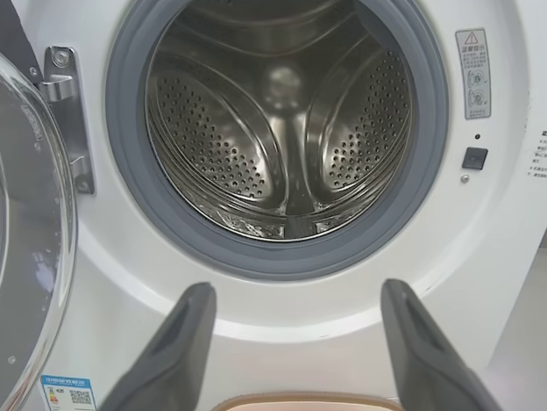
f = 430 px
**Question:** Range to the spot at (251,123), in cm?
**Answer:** About 76.2 centimeters.

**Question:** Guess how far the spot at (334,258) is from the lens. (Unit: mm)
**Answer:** About 475 millimeters.

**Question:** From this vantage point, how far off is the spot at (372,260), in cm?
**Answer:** About 47.6 centimeters.

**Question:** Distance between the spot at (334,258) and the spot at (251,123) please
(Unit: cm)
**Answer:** About 36.8 centimeters.

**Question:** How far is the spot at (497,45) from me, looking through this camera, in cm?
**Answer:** About 37.2 centimeters.

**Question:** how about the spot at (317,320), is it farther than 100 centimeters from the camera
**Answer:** No.

